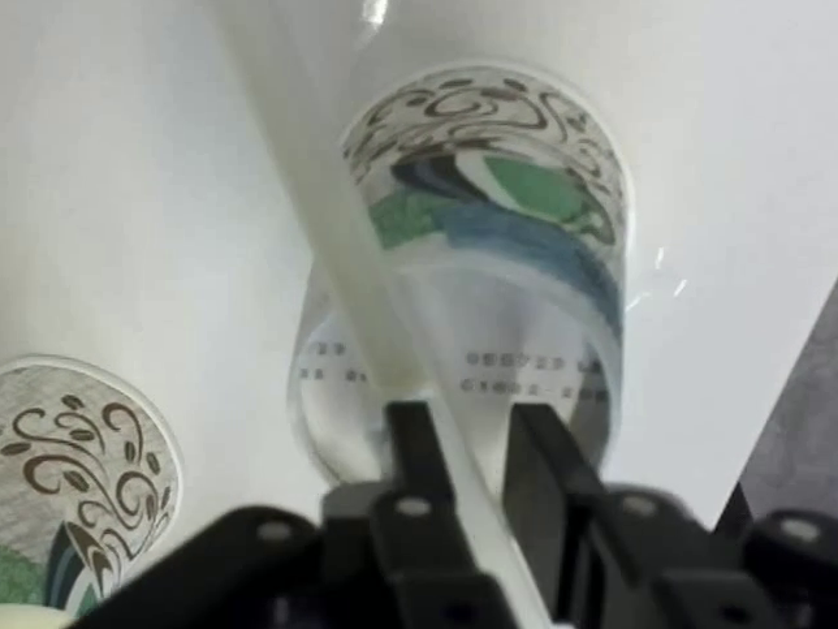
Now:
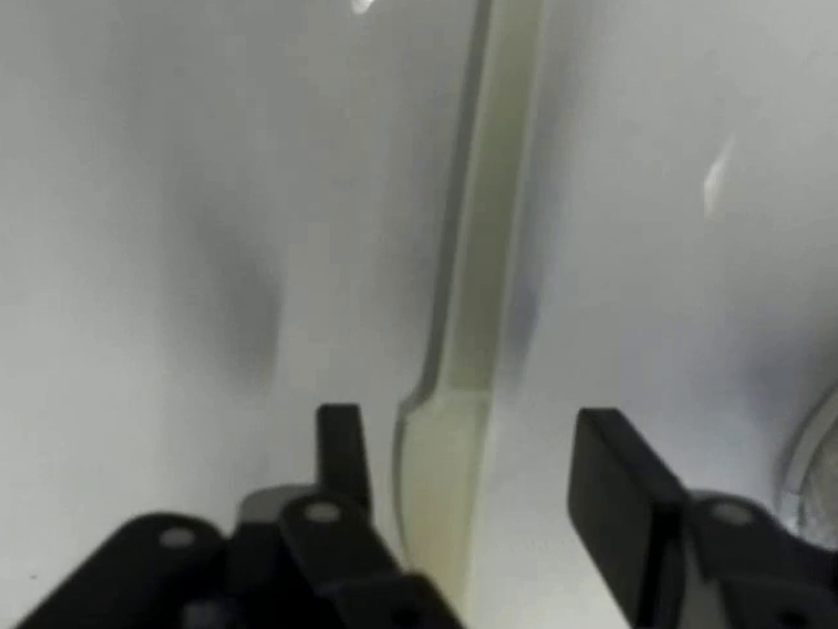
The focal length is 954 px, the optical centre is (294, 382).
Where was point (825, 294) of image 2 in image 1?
[248, 100]
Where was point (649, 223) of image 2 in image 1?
[135, 37]
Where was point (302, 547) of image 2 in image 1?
on the gripper
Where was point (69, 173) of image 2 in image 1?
out of view
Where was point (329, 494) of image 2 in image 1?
on the gripper
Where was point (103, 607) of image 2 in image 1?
on the gripper
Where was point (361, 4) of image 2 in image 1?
out of view
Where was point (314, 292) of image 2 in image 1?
out of view
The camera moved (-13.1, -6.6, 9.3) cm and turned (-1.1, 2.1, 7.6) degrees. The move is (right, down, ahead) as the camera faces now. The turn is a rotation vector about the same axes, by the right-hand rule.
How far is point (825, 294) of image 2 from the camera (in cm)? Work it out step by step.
In image 1: (248, 100)
Lens distortion: small
Without the rotation = (248, 100) rotated by (1.1, -2.1, -7.6) degrees = (174, 90)
Disparity in x = 174 − 825 = -651 px
Pixels from centre = 174 − 294 = -120 px
Depth = (focal length × move right − pixels from centre × move ahead) / disparity = (954 × (-13.1) − (-120) × 9.3) / (-651) = (-12497.4 − (-1116)) / (-651) = -11381.4 / (-651) = 17.5 cm
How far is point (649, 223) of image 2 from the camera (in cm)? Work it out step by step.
In image 1: (135, 37)
Lens distortion: small
Without the rotation = (135, 37) rotated by (1.1, -2.1, -7.6) degrees = (51, 40)
Disparity in x = 51 − 649 = -598 px
Pixels from centre = 51 − 294 = -243 px
Depth = (focal length × move right − pixels from centre × move ahead) / disparity = (954 × (-13.1) − (-243) × 9.3) / (-598) = (-12497.4 − (-2259.9)) / (-598) = -10237.5 / (-598) = 17.1 cm
